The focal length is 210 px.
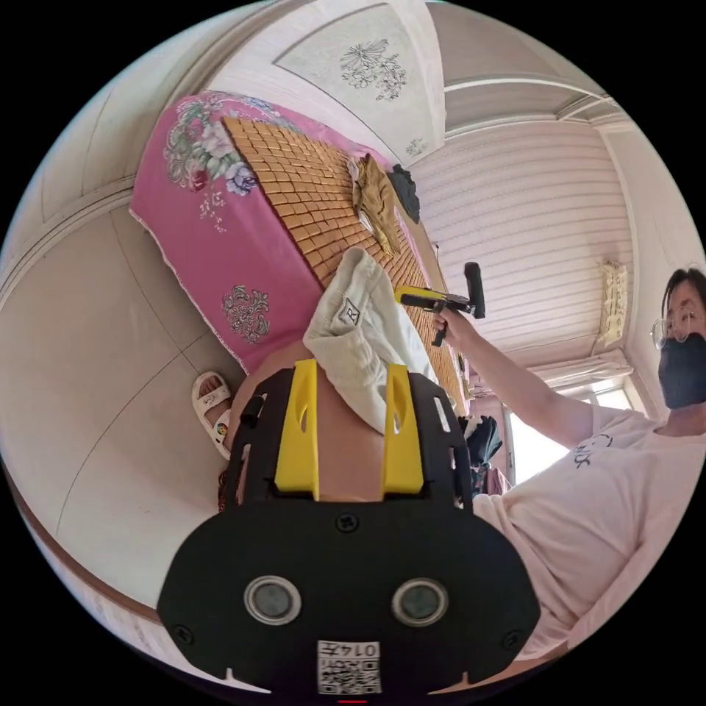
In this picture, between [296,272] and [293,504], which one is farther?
[296,272]

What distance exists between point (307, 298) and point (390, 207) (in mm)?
604

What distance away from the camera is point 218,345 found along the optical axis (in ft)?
2.05

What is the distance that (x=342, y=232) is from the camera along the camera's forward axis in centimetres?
40.3

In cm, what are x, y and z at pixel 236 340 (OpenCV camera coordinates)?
(-27.4, -4.4, 43.3)

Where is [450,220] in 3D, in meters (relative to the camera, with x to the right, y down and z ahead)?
(0.938, -1.354, 1.616)

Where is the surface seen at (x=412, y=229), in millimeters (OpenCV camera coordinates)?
(384, -862, 1180)

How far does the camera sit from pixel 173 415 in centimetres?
46.1

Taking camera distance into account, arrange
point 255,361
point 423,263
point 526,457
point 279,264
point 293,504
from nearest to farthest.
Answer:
point 293,504, point 279,264, point 255,361, point 423,263, point 526,457

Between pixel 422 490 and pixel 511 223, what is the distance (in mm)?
2401

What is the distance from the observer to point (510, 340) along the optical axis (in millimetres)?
2189

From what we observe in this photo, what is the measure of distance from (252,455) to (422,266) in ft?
4.22

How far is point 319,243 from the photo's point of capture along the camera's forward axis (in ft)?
1.08

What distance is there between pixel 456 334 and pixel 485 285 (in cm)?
206.1

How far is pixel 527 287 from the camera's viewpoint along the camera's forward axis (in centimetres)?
169.0

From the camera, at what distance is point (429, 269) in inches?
52.02

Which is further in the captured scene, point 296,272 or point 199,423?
point 199,423

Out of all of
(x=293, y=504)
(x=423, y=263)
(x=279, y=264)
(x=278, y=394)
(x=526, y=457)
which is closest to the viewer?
(x=293, y=504)

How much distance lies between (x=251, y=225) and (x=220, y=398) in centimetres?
51.1

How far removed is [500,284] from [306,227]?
2.32 m

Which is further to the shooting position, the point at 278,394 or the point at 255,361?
the point at 255,361

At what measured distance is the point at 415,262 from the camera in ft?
3.14

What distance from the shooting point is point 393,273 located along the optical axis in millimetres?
631
